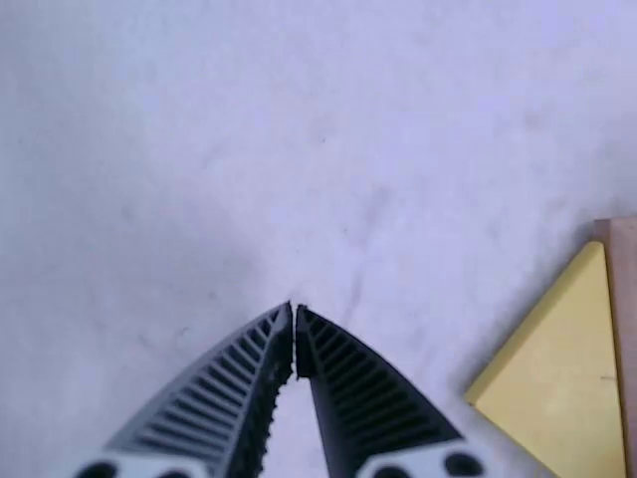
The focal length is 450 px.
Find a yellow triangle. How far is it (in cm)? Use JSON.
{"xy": [557, 378], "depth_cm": 15.1}
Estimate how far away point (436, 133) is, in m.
0.158
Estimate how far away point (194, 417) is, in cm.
8.9
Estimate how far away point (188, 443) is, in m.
0.084
